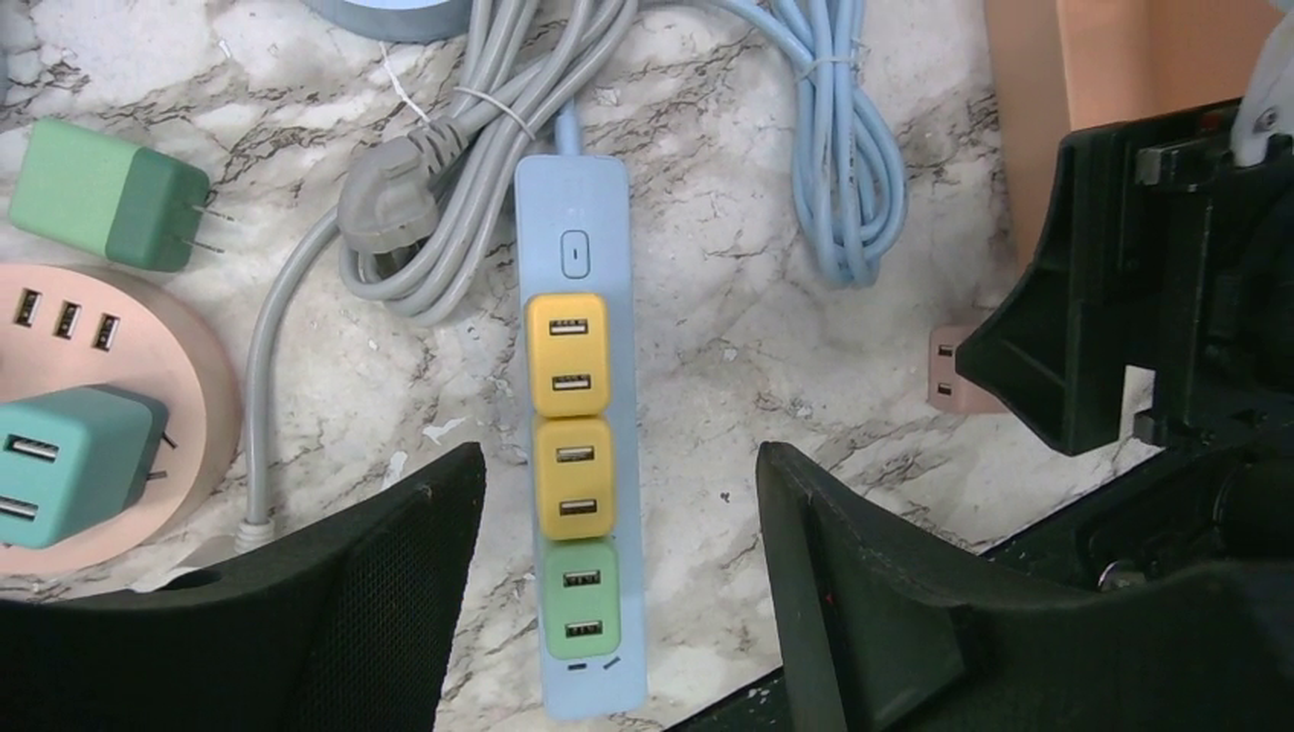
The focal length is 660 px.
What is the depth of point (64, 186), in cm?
22.3
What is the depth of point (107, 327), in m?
0.230
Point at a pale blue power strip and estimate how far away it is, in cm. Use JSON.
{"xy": [572, 186], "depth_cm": 25.4}
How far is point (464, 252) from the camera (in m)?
0.243
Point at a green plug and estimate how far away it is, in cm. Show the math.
Position in the image: (106, 194)
Edges: (93, 251), (127, 142)
Size in the image = √((127 − 93)² + (251 − 142)²) = 114 px
True size ≈ 3.9 cm
Depth = focal length × true size ÷ size in the image = 660 × 3.9 ÷ 114 = 22.6 cm
